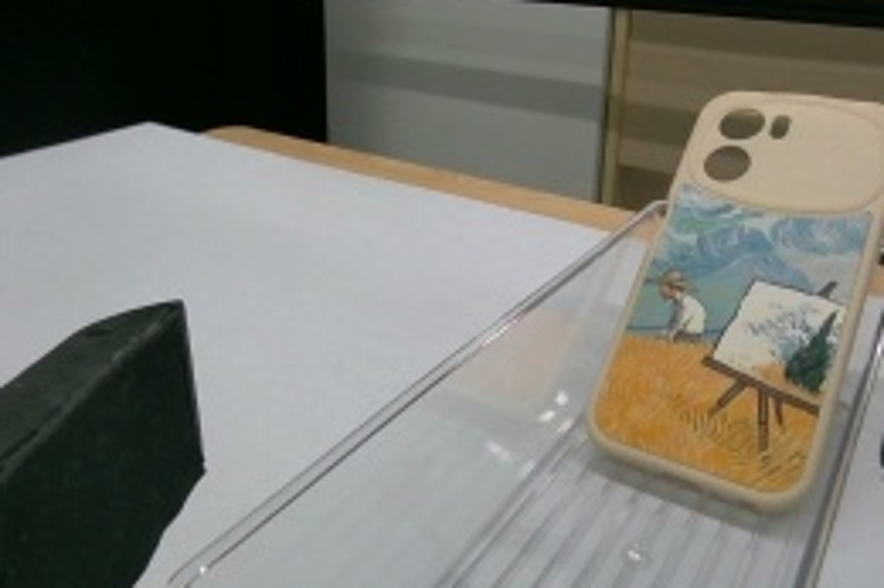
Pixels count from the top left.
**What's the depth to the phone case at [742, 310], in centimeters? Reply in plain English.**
Depth: 27 cm.

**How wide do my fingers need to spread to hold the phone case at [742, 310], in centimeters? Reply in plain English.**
Best guess: 7 cm.

